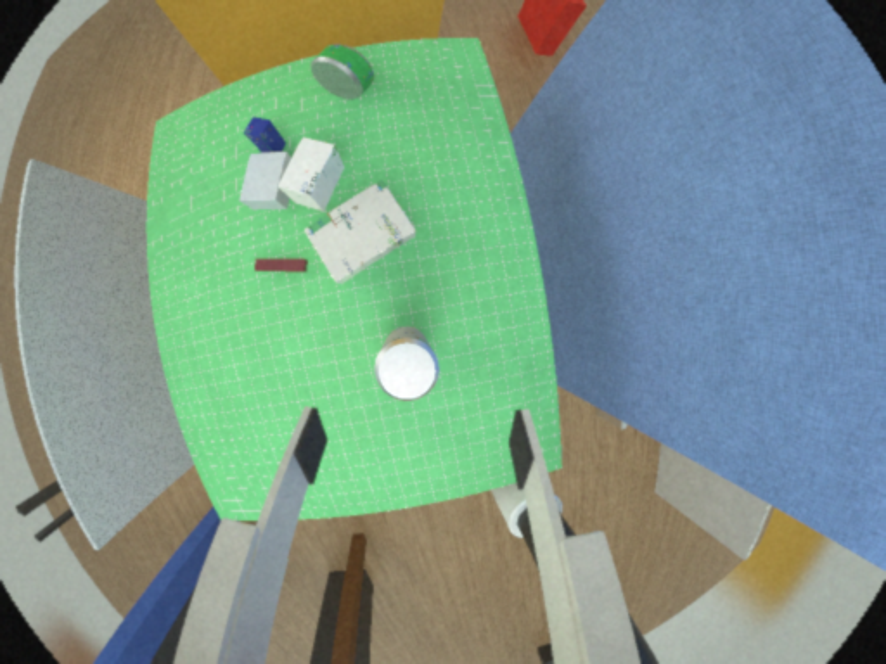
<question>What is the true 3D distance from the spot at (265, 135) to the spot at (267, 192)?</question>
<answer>7.5 centimeters</answer>
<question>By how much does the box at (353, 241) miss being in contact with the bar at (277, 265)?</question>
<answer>2.0 centimeters</answer>
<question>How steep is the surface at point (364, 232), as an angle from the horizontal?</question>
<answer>0°</answer>
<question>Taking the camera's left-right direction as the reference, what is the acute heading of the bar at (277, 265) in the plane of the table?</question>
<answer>4°</answer>
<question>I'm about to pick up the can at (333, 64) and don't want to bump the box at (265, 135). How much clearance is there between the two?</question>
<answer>9.4 centimeters</answer>
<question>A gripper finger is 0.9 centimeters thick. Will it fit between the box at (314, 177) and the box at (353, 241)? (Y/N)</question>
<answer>Y</answer>
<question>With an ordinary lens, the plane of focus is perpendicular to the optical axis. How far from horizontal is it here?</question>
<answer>9°</answer>
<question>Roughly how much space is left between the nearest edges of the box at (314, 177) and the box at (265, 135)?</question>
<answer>5.5 centimeters</answer>
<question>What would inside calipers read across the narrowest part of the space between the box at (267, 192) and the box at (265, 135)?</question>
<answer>1.1 centimeters</answer>
